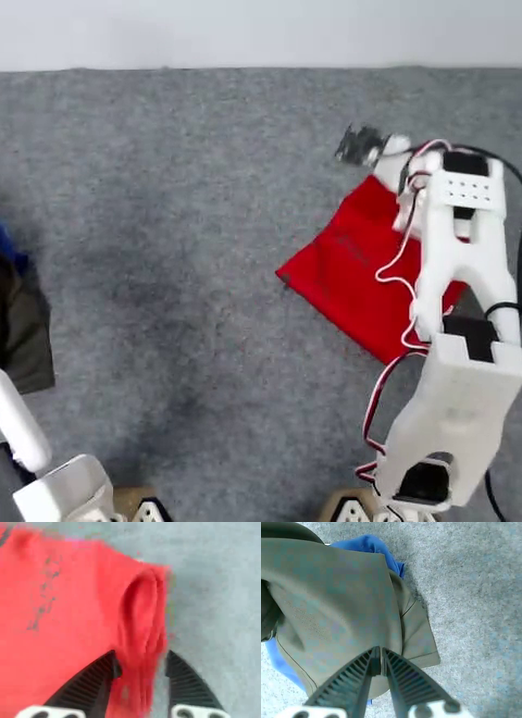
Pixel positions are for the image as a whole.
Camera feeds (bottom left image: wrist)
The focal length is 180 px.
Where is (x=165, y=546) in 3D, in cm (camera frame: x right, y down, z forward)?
(2.7, -6.2, 15.5)

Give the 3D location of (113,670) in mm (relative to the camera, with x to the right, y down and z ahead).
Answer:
(-14, 32, 118)

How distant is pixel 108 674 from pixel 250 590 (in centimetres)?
18.4

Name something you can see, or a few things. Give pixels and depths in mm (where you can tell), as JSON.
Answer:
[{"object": "grey desk", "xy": [211, 587], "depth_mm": 185}, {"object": "red shirt", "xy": [69, 611]}]

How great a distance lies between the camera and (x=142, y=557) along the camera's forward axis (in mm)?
152

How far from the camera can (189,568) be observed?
0.170 metres

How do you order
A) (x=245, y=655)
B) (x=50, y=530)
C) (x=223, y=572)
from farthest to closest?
(x=245, y=655) → (x=223, y=572) → (x=50, y=530)

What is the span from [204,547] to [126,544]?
0.240ft

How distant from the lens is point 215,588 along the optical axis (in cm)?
18.7

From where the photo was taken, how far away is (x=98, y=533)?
135 millimetres

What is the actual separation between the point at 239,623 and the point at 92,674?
186 mm

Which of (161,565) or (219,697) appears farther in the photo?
(219,697)

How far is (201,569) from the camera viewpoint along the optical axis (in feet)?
0.570

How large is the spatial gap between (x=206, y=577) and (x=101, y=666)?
0.435 ft

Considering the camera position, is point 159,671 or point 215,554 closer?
point 215,554

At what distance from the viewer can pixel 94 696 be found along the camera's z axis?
9.0 centimetres

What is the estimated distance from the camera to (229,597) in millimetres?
197

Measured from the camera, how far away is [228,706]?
0.861ft
